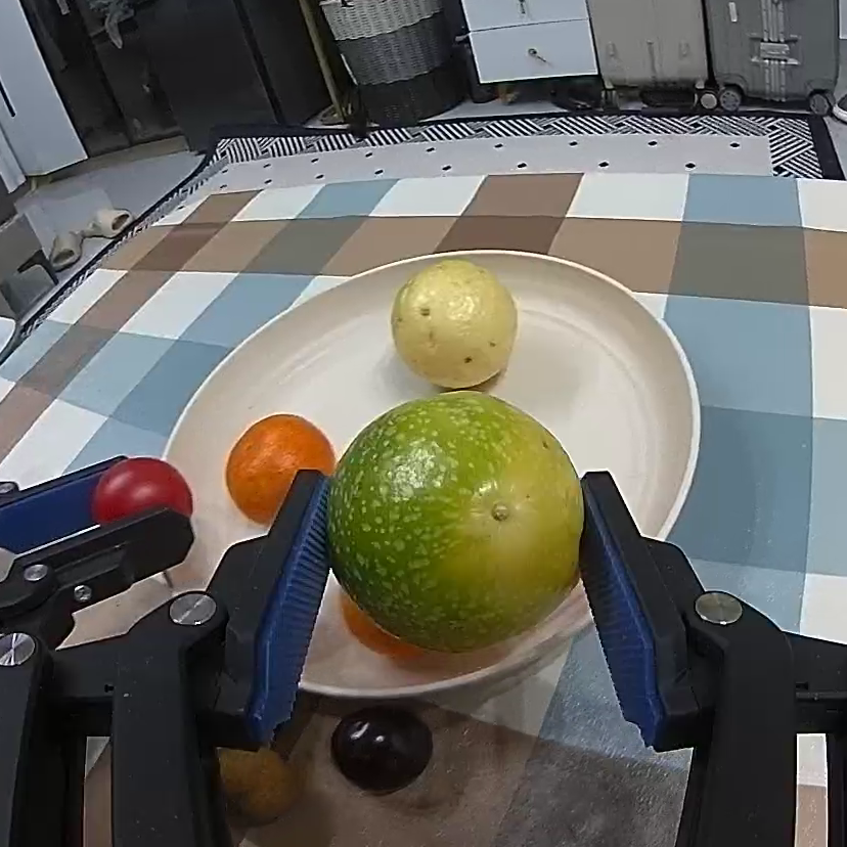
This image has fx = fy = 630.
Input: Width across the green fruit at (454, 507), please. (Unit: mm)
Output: 42 mm
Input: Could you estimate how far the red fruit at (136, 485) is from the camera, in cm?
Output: 16 cm
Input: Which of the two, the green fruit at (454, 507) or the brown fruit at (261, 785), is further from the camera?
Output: the brown fruit
